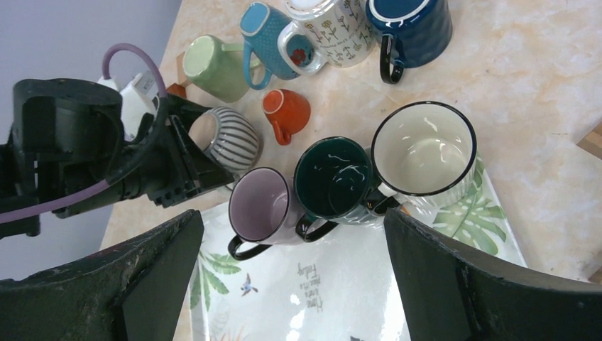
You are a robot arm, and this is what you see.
Which direction, right or left, is a sideways-moving arm going if it passes over the handle located at x=390, y=77 before the blue dotted mug located at x=264, y=21?
left

If the items were listed from top to bottom as they appear in the image, would the handle located at x=390, y=77 come after the blue dotted mug located at x=264, y=21?
yes

Scanning upward from the bottom edge of the image, which of the handle located at x=390, y=77 or the blue dotted mug located at x=264, y=21 do you hit first?
the handle

After the wrist spins the camera half a turn around its viewing axis, where would the blue dotted mug located at x=264, y=21 be relative to the handle located at x=390, y=77: right or left?
right

